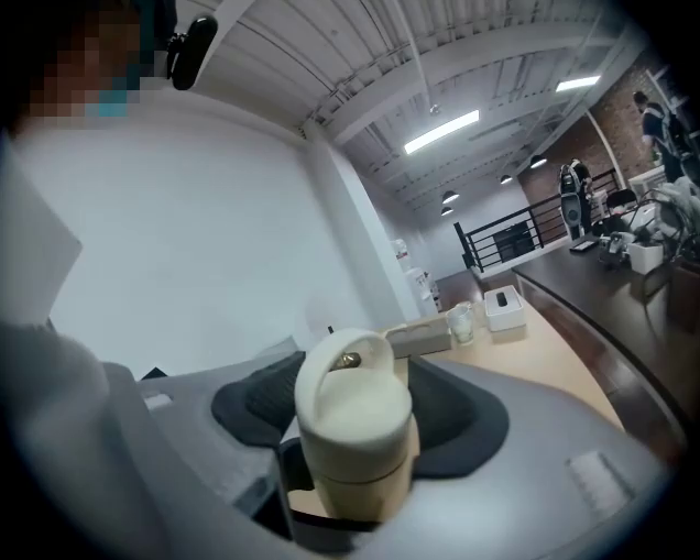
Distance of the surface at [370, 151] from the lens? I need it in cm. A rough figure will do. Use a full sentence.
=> The range from the camera to the surface at [370, 151] is 229 centimeters.
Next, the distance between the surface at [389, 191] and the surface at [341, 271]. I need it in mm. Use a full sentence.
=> The vector from the surface at [389, 191] to the surface at [341, 271] has a length of 3396 millimeters.
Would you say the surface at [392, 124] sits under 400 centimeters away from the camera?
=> Yes
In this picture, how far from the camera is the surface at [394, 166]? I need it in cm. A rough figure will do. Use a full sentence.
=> Seen from the camera, the surface at [394, 166] lies at a depth of 279 centimeters.
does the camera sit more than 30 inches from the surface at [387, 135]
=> Yes
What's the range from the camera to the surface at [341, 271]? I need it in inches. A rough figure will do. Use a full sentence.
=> The camera is separated from the surface at [341, 271] by 51 inches.
